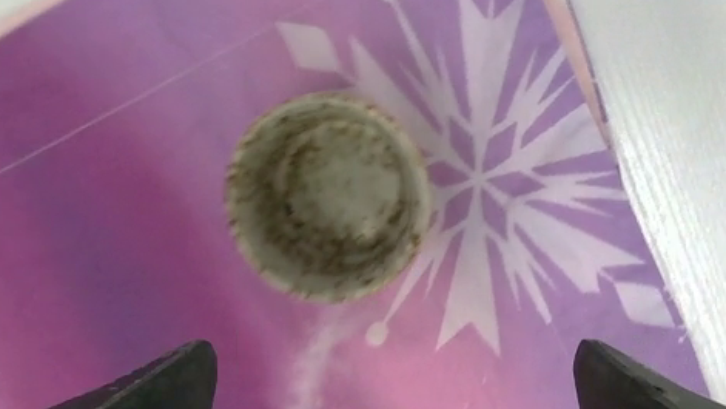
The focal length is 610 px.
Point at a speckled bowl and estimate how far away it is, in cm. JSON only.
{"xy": [327, 182], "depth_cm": 24.0}
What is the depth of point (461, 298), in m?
0.247
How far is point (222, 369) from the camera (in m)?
0.264
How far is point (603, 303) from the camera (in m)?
0.242
